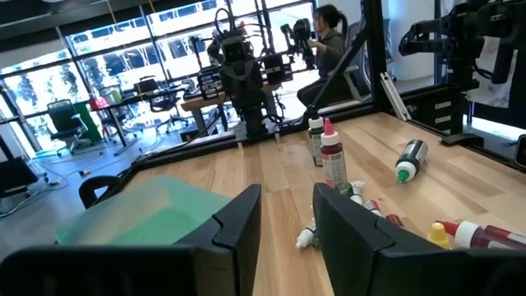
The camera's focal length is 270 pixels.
From the image, the width of the placed bottle located at 333,159 is estimated at 34 millimetres.
From the viewpoint of this photo, the yellow cap is 160 millimetres away.
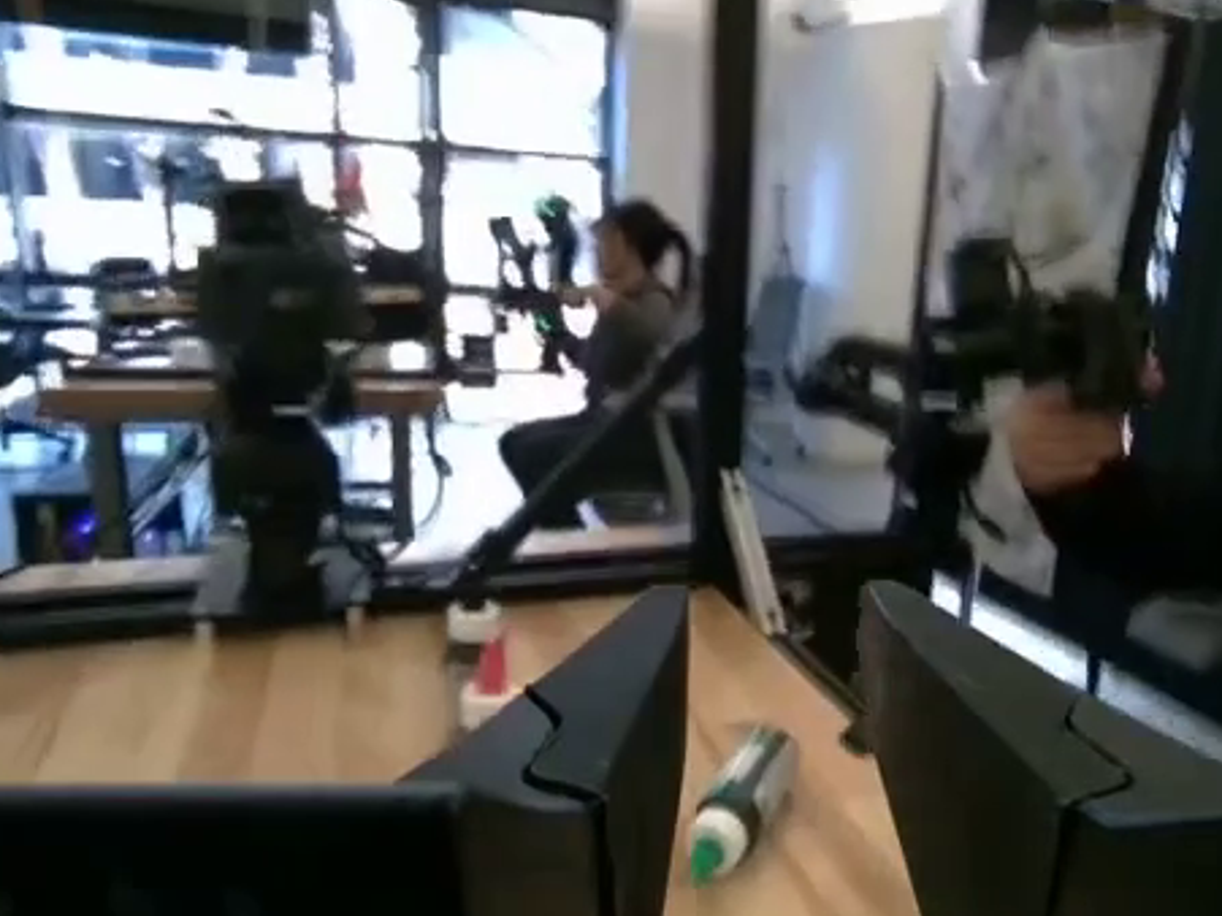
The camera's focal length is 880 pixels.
From the viewpoint of this photo, the placed bottle located at 741,803 is 431 millimetres away.
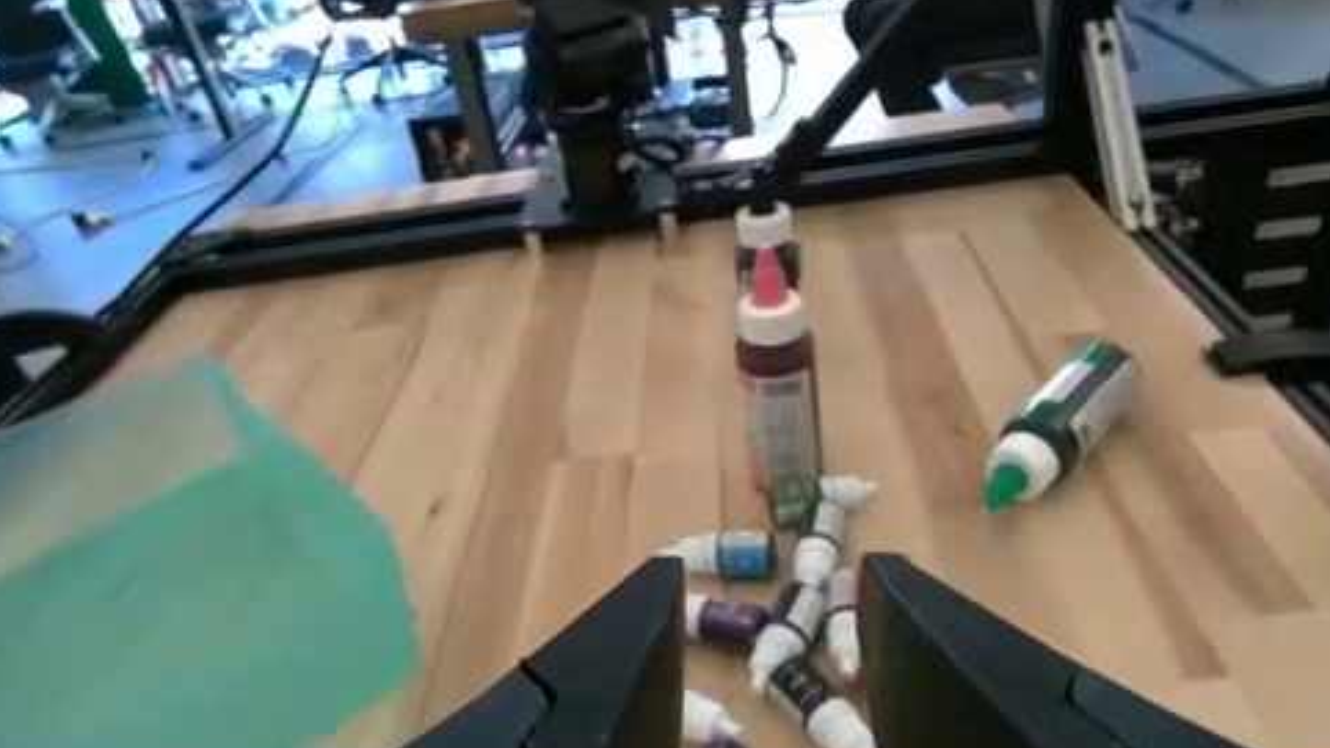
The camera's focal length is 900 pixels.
From the viewpoint of this photo, the placed bottle located at 1080,404 is 394 millimetres away.
